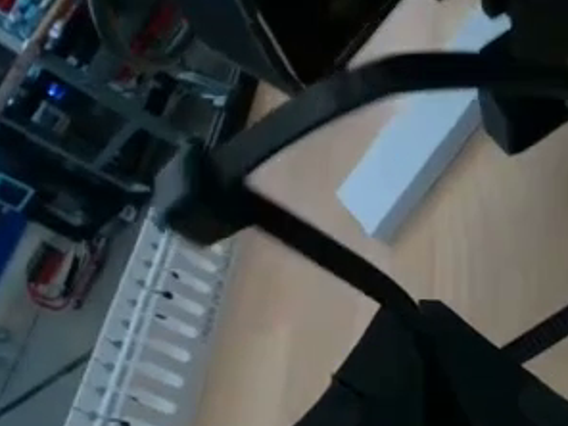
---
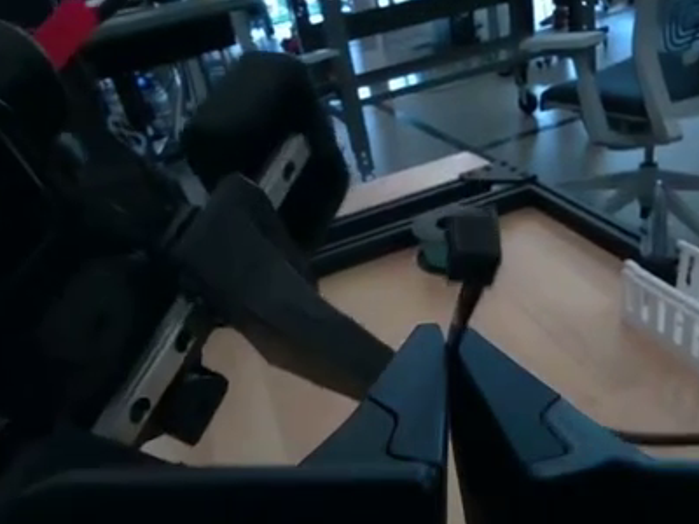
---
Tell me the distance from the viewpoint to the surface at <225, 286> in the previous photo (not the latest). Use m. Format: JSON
{"answer_m": 0.37}

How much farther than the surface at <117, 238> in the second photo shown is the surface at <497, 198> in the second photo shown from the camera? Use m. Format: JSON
{"answer_m": 0.41}

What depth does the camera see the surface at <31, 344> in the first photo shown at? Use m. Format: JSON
{"answer_m": 3.84}

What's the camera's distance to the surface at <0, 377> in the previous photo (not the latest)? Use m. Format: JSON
{"answer_m": 3.75}

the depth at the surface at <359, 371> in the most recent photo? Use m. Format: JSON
{"answer_m": 0.16}

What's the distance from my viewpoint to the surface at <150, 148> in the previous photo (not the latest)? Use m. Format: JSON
{"answer_m": 3.87}

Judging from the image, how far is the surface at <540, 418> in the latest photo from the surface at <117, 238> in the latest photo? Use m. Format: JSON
{"answer_m": 0.12}

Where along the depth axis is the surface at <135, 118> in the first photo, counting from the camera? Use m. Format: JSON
{"answer_m": 3.39}

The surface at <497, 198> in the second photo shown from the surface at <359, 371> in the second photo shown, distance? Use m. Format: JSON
{"answer_m": 0.44}

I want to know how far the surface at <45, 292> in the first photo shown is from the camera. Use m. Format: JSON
{"answer_m": 3.72}

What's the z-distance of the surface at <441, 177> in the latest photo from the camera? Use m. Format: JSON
{"answer_m": 0.64}

